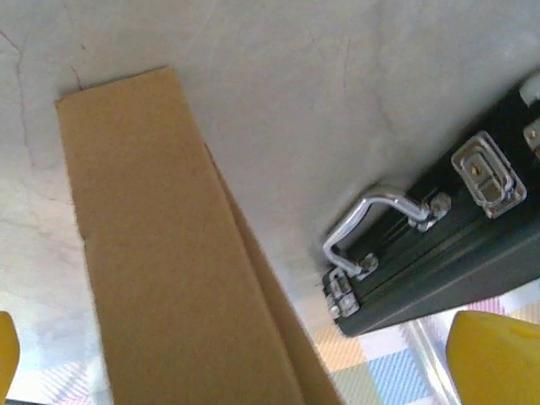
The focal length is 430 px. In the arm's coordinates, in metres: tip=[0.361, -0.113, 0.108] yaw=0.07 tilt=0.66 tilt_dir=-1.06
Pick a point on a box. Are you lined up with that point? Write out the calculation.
Box: pixel (209, 351)
Where the gripper would land, going straight down: (140, 50)
Error right in the image: about -0.006 m (as if seen from straight overhead; perspective puts the point's pixel right of the landing spot)
Error up in the image: about -0.007 m
Image right, in the arm's axes = (cos(yaw), sin(yaw)) = (cos(0.07), sin(0.07)) = (0.998, 0.070)
Image up, in the arm's axes = (-sin(yaw), cos(yaw)) = (-0.070, 0.998)
Move = error right * image right + error up * image up = -0.006 * (0.998, 0.070) + (-0.007) * (-0.070, 0.998) = (-0.005, -0.007) m
New position = tip + move = (0.361, -0.113) + (-0.005, -0.007) = (0.356, -0.120) m
Distance to move = sqrt((-0.005)^2 + (-0.007)^2) = 0.009 m
Lined up (within 0.02 m)? 0.009 < 0.02, so yes
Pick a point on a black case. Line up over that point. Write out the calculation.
Black case: pixel (472, 257)
Where the gripper would land, going straight down: (140, 50)
Error right in the image: about 0.157 m
Error up in the image: about -0.146 m
Image right, in the arm's axes = (cos(yaw), sin(yaw)) = (cos(0.07), sin(0.07)) = (0.998, 0.070)
Image up, in the arm's axes = (-sin(yaw), cos(yaw)) = (-0.070, 0.998)
Move = error right * image right + error up * image up = 0.157 * (0.998, 0.070) + (-0.146) * (-0.070, 0.998) = (0.167, -0.135) m
New position = tip + move = (0.361, -0.113) + (0.167, -0.135) = (0.528, -0.248) m
Distance to move = sqrt(0.167^2 + (-0.135)^2) = 0.215 m
Already lined up (within 0.02 m)? 0.215 >= 0.02, so no
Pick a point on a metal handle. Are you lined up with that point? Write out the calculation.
Metal handle: pixel (380, 194)
Where the gripper would land, going straight down: (140, 50)
Error right in the image: about 0.123 m
Error up in the image: about -0.144 m
Image right, in the arm's axes = (cos(yaw), sin(yaw)) = (cos(0.07), sin(0.07)) = (0.998, 0.070)
Image up, in the arm's axes = (-sin(yaw), cos(yaw)) = (-0.070, 0.998)
Move = error right * image right + error up * image up = 0.123 * (0.998, 0.070) + (-0.144) * (-0.070, 0.998) = (0.133, -0.135) m
New position = tip + move = (0.361, -0.113) + (0.133, -0.135) = (0.494, -0.248) m
Distance to move = sqrt(0.133^2 + (-0.135)^2) = 0.190 m
Lined up (within 0.02 m)? 0.190 >= 0.02, so no
